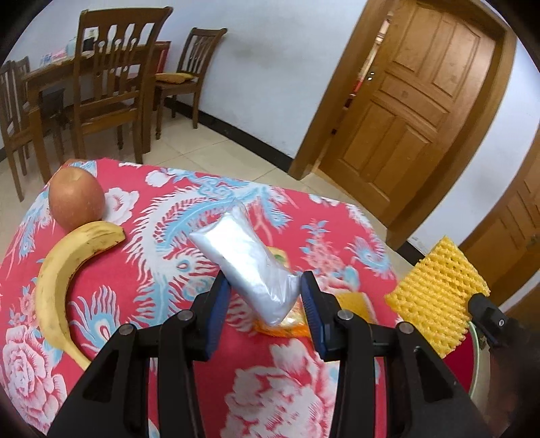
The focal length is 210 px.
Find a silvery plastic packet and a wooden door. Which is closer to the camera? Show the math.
Silvery plastic packet: at (243, 256), depth ~ 11.0 cm
Wooden door: at (411, 100), depth ~ 97.7 cm
Compare the depths: 11.0 < 97.7
Closer to the camera: silvery plastic packet
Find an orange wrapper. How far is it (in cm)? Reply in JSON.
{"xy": [287, 329], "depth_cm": 17.2}
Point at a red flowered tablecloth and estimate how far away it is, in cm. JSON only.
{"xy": [162, 269], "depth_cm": 18.3}
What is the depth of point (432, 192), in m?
0.980
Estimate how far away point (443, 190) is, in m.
0.910
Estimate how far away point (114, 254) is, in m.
0.171
